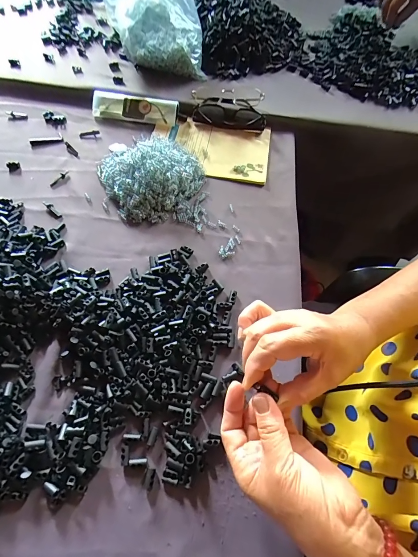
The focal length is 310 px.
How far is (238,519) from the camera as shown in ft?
0.988

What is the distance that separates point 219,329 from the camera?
0.382m

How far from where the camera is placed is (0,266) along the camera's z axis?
1.252 feet

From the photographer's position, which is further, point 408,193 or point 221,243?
point 408,193

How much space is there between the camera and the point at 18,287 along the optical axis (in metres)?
0.372

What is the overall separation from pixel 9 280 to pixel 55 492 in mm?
237

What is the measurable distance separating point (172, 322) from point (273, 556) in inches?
9.86

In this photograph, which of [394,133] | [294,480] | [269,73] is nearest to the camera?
[294,480]

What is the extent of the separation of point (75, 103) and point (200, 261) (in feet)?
1.372

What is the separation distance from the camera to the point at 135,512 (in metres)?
0.298

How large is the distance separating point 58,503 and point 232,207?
421mm

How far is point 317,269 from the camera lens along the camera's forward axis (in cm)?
108.0

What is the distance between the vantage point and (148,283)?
403mm

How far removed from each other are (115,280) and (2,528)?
272 mm

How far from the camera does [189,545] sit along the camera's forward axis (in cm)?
29.0

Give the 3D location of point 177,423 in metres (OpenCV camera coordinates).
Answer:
(-0.034, 0.158, 0.334)

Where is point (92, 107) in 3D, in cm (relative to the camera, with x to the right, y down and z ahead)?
(-21.6, -31.7, 56.8)

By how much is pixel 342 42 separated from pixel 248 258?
612mm

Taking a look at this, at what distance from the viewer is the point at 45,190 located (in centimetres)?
48.4

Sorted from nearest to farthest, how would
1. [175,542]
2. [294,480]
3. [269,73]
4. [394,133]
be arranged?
[294,480] < [175,542] < [394,133] < [269,73]

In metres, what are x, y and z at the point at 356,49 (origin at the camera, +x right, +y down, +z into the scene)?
(0.319, -0.495, 0.661)

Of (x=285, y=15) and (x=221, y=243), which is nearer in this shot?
(x=221, y=243)

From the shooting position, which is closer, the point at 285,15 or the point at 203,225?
the point at 203,225
